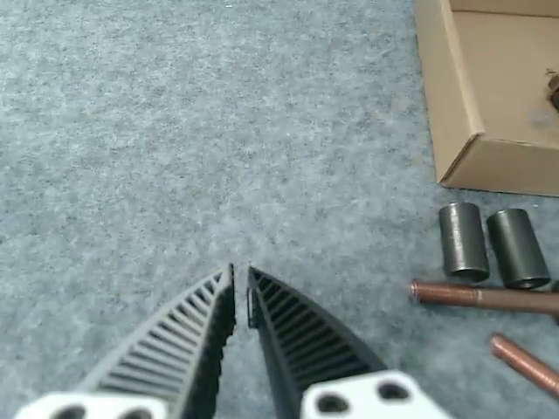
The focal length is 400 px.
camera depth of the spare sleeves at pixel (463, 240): 6.8 inches.
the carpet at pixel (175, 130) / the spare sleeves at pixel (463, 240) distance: 6.2 inches.
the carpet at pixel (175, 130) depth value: 8.7 inches.
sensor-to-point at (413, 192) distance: 8.0 inches.
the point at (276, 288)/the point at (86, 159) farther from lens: The point at (86, 159).
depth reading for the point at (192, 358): 3.4 inches.
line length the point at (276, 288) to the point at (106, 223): 4.4 inches.
